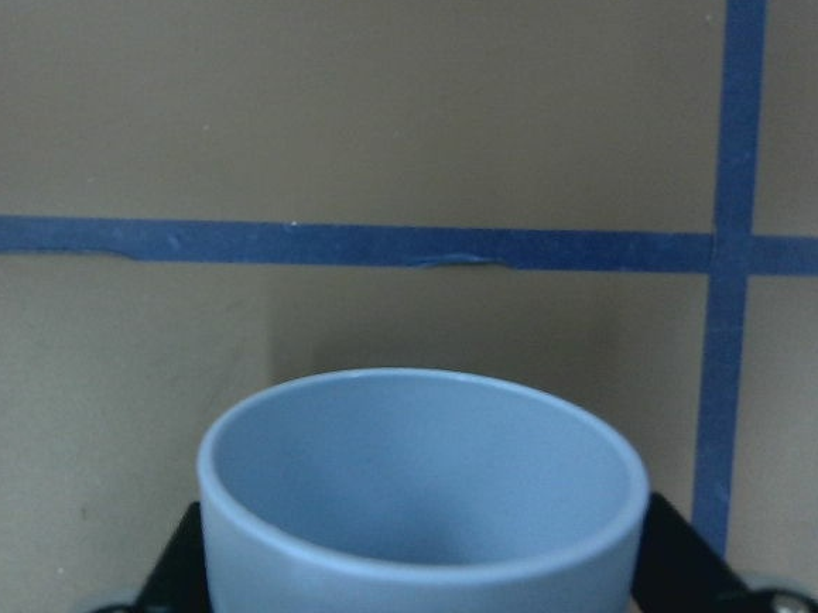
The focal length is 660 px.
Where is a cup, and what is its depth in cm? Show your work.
Position in the image: (375, 489)
Edge pixels: (201, 490), (647, 490)
Apparent size = 647 - 201 = 446 px
True size ≈ 9.1 cm
Distance from the camera = focal length · true size / apparent size = 660 · 9.1 / 446 = 13.5 cm
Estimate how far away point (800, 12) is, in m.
0.16
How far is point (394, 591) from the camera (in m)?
0.09
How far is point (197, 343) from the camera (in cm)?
16.1
